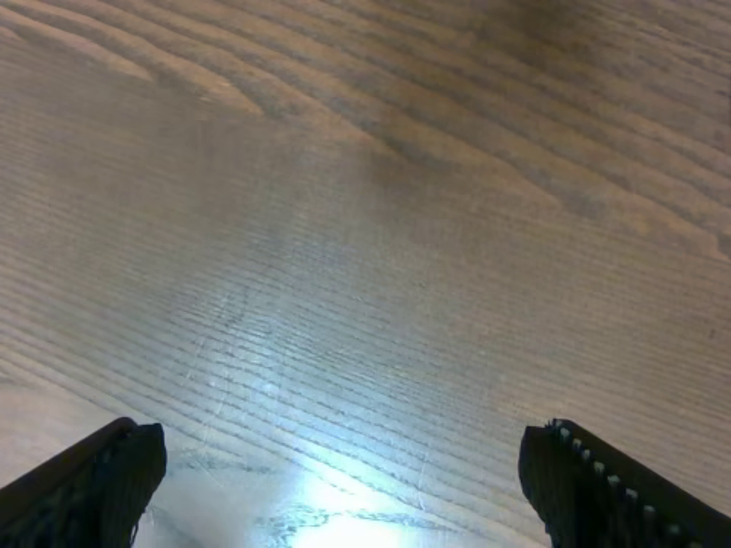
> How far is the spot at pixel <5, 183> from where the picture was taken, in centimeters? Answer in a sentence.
The camera is separated from the spot at pixel <5, 183> by 25.8 cm.
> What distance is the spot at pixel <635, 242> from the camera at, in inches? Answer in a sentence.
The range from the camera to the spot at pixel <635, 242> is 10.1 in.
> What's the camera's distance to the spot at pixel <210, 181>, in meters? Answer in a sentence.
From the lens, the spot at pixel <210, 181> is about 0.257 m away.
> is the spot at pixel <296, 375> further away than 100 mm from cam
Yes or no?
yes
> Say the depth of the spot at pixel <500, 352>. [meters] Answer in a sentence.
The distance between the lens and the spot at pixel <500, 352> is 0.262 m.
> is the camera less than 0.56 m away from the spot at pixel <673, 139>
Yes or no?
yes
